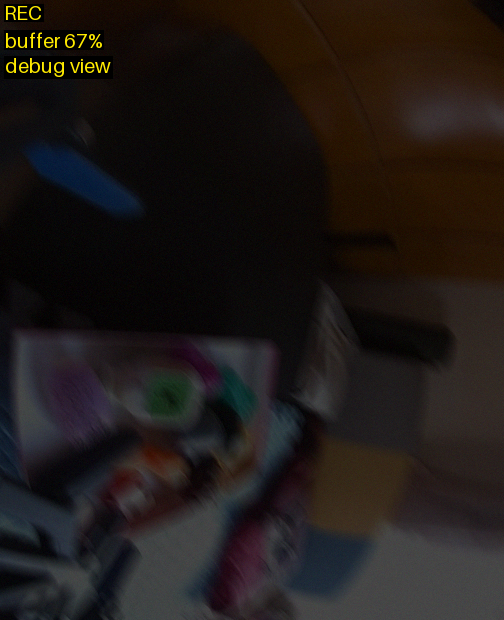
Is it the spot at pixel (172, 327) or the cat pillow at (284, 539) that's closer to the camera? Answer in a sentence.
Weighing the spot at pixel (172, 327) against the cat pillow at (284, 539) for camera distance, the nearer is the spot at pixel (172, 327).

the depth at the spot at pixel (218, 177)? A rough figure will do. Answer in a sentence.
The depth at the spot at pixel (218, 177) is 12 inches.

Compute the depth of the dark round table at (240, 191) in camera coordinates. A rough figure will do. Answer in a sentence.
Looking through the camera, the dark round table at (240, 191) is about 14 inches away.

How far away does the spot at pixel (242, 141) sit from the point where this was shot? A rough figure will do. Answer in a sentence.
The spot at pixel (242, 141) lies at roughly 14 inches from the camera.

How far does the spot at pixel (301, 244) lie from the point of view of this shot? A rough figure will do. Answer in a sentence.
Looking through the camera, the spot at pixel (301, 244) is about 21 inches away.

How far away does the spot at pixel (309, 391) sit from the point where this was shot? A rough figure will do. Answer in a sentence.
The distance between the lens and the spot at pixel (309, 391) is 24 inches.

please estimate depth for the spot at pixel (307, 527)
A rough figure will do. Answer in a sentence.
The picture puts the spot at pixel (307, 527) at a depth of 30 inches.

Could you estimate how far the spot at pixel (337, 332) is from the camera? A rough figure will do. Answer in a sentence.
Measured from the camera, the spot at pixel (337, 332) is 32 inches away.

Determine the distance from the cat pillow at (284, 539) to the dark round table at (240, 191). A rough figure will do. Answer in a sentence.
The segment joining the cat pillow at (284, 539) and the dark round table at (240, 191) has a length of 38 inches.

